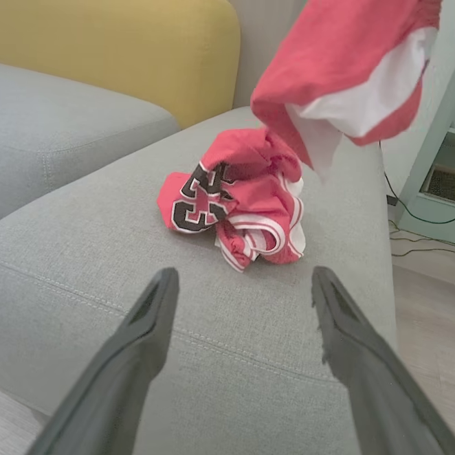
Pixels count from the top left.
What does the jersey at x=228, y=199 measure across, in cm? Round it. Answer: 18cm
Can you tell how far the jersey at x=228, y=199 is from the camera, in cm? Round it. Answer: 38cm
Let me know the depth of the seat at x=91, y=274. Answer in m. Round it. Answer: 0.38m
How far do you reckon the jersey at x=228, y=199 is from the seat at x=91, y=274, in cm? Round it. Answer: 18cm
